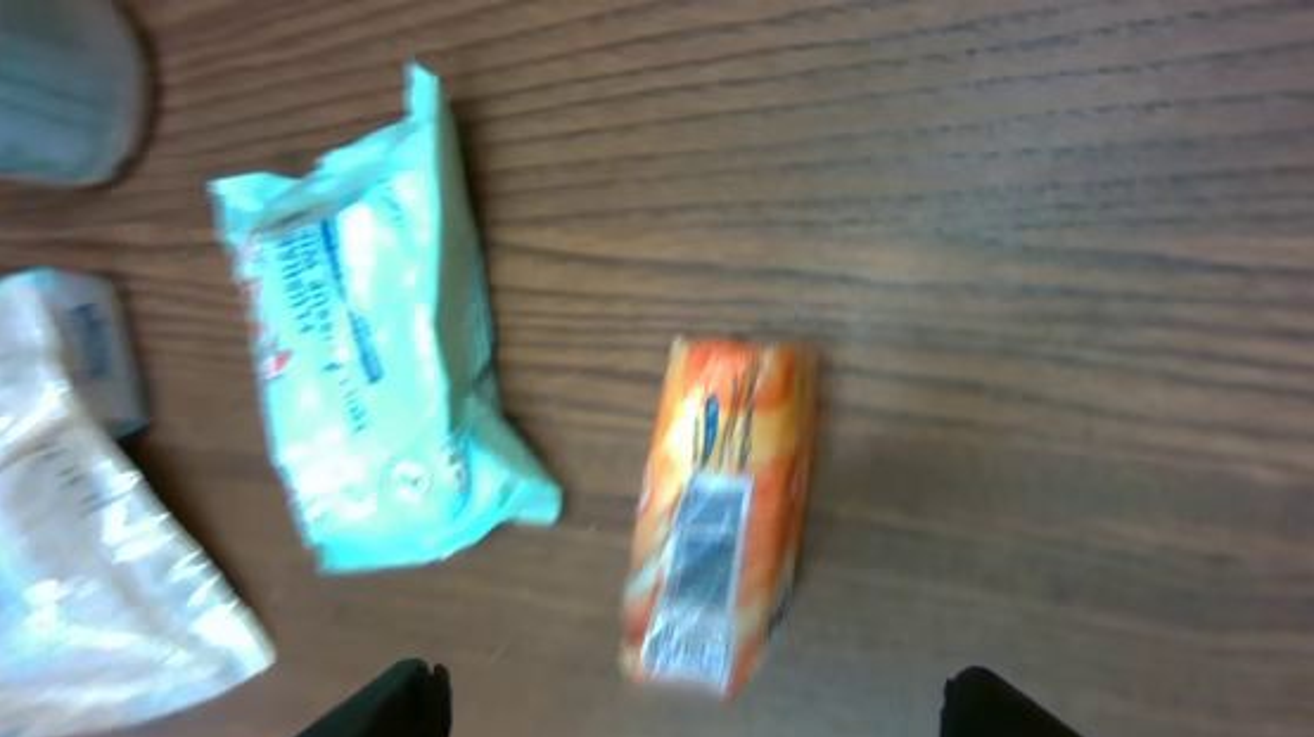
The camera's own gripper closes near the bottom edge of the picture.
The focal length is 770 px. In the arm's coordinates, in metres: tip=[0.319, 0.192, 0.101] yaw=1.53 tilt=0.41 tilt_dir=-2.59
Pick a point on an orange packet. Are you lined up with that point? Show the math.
Orange packet: pixel (731, 446)
Going straight down, the gripper lands at: (795, 554)
Offset right in the picture ≈ -0.011 m
Offset up in the picture ≈ 0.025 m
Picture right, in the arm's axes = (cos(yaw), sin(yaw)) = (cos(1.53), sin(1.53)) = (0.041, 0.999)
Picture up, in the arm's axes = (-sin(yaw), cos(yaw)) = (-0.999, 0.041)
Move = offset right * picture right + offset up * picture up = -0.011 * (0.041, 0.999) + 0.025 * (-0.999, 0.041) = (-0.025, -0.010) m
Target = tip + move = (0.319, 0.192) + (-0.025, -0.010) = (0.294, 0.182) m
Length of the move = sqrt((-0.025)^2 + (-0.010)^2) = 0.027 m
Lined up (within 0.02 m)? 0.027 >= 0.02, so no
